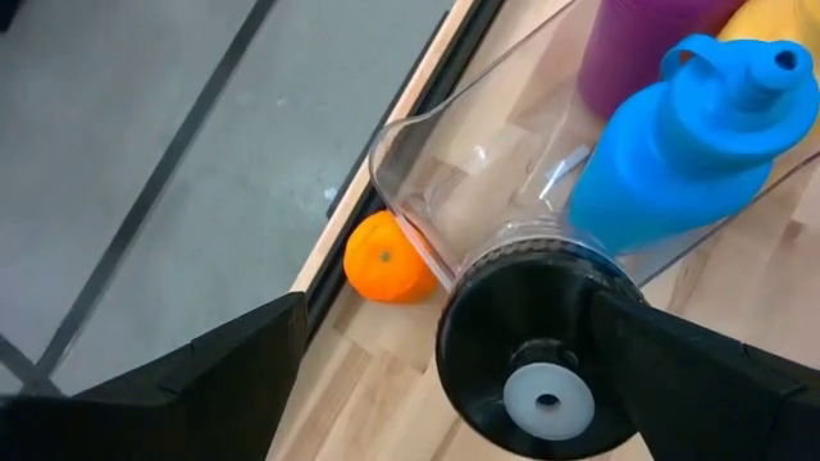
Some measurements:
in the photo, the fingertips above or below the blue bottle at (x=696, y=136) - Below
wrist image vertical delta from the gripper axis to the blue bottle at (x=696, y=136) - Up by 3.8 centimetres
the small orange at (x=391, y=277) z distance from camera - 29.6 centimetres
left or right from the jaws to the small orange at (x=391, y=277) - Left
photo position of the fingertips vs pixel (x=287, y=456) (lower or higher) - Higher
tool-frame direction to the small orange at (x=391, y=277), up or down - Down
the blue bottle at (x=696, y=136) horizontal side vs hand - Right
